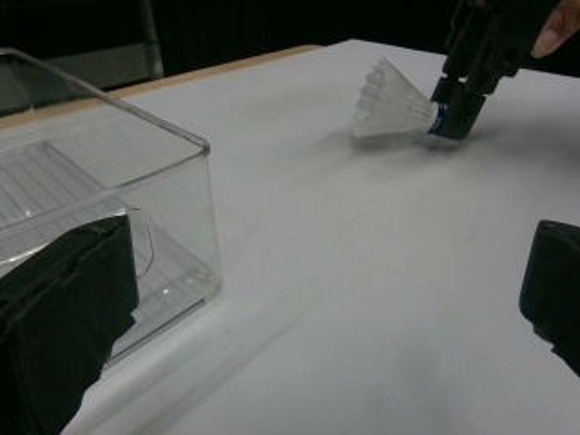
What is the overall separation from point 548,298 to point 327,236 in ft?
0.53

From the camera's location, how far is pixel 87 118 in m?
0.24

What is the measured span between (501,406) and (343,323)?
7.1 cm

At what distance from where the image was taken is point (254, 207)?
264 millimetres

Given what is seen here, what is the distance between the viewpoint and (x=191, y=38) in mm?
1723

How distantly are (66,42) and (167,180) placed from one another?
73.42 inches

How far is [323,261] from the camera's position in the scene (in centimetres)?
22.1

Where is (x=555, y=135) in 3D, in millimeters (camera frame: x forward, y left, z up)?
(369, -252, 78)

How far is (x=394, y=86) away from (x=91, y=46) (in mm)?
1793

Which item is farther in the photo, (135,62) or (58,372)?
(135,62)

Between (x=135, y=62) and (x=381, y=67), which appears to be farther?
(x=135, y=62)

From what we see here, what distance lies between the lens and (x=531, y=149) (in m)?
0.34

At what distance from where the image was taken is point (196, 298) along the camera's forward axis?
0.19 meters

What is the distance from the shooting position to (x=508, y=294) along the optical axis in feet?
0.66

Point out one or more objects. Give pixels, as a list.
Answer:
- clear bin (44,207)

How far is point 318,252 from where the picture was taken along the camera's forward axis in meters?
0.23

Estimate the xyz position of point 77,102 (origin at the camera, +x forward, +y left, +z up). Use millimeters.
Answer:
(240, 131, 71)

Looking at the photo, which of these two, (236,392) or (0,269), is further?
(236,392)
